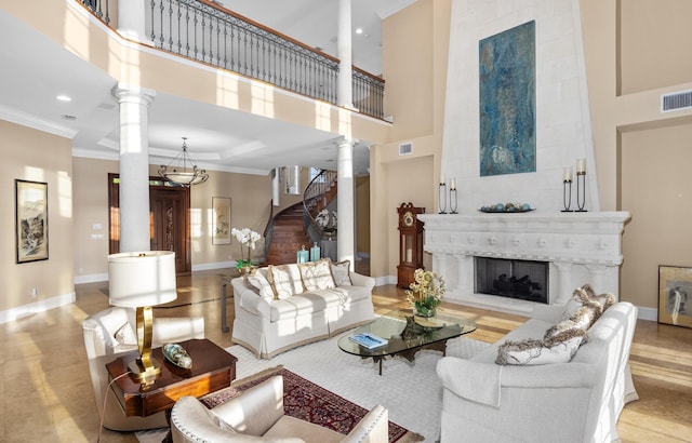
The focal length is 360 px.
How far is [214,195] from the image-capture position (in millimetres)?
10766

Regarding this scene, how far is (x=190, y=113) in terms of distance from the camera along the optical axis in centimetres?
590

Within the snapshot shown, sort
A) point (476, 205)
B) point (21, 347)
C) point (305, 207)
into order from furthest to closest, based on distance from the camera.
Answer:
point (305, 207)
point (476, 205)
point (21, 347)

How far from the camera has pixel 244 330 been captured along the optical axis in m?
4.37

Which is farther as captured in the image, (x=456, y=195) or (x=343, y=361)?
(x=456, y=195)

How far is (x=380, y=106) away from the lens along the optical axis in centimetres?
891

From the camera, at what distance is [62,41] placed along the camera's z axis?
11.6 feet

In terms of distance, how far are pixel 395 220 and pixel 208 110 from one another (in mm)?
4868

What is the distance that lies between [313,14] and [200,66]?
172 inches

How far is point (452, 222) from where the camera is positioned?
22.9ft

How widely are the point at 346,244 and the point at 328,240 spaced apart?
3.61 meters

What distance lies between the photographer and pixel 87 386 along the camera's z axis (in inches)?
135

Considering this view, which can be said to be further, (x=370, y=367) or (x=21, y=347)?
(x=21, y=347)

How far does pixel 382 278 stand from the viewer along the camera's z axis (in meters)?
8.57

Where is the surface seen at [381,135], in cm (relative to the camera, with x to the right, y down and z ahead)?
(83, -203, 838)

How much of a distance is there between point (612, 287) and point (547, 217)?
1.36 metres

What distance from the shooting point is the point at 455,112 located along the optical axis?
7.26 m

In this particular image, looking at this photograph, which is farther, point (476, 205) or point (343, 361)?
point (476, 205)

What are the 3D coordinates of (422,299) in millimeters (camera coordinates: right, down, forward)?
(855, 879, 3982)

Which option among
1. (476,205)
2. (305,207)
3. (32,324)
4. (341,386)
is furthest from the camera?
(305,207)

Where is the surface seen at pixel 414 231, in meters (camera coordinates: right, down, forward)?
(1.51, 0.23, 7.82)

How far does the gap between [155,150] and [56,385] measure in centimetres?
695

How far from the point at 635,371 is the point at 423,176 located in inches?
211
